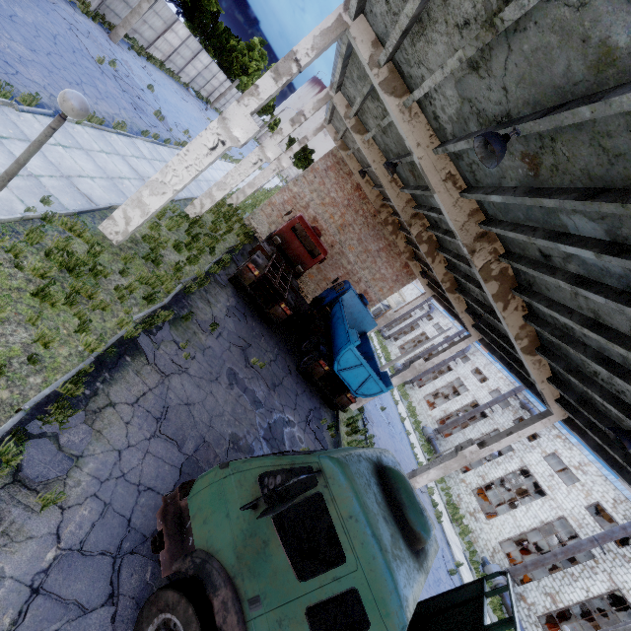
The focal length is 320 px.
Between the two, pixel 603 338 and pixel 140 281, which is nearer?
pixel 603 338

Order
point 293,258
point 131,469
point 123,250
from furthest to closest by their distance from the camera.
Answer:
point 293,258, point 123,250, point 131,469

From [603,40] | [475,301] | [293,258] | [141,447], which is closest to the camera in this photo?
[603,40]

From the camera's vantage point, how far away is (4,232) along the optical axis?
546cm

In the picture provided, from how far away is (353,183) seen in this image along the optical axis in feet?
67.7

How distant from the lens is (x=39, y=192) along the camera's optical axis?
23.8ft

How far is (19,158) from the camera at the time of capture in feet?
13.4

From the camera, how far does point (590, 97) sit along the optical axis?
11.3 feet

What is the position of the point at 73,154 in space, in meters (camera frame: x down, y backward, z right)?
(-4.70, -9.20, -7.05)

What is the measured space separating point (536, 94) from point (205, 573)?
24.3 ft

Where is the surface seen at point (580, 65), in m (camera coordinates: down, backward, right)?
(-2.70, -3.41, 2.86)

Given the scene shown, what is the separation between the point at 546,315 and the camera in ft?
27.9

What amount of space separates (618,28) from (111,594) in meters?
8.53

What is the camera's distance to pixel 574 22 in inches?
125

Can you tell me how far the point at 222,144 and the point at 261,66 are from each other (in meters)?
49.2

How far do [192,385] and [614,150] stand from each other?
868 centimetres

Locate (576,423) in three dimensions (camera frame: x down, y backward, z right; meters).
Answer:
(3.61, -10.54, 8.71)

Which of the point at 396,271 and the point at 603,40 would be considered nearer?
the point at 603,40

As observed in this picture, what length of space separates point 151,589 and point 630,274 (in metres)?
8.71

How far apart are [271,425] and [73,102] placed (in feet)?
28.8

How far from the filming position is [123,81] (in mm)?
16516

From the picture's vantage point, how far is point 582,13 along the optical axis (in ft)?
10.00

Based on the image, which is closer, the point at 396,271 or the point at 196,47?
the point at 396,271
